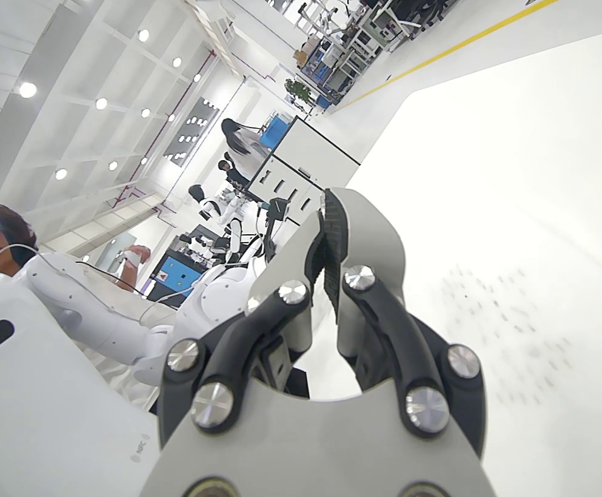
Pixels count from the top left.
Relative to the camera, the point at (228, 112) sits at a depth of 570.6cm.
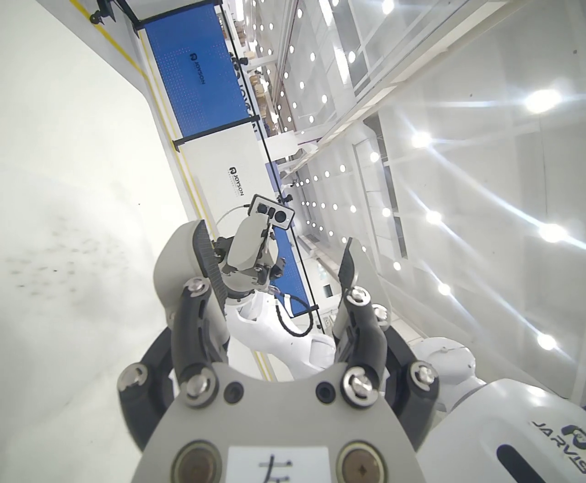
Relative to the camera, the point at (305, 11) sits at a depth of 422.2cm.
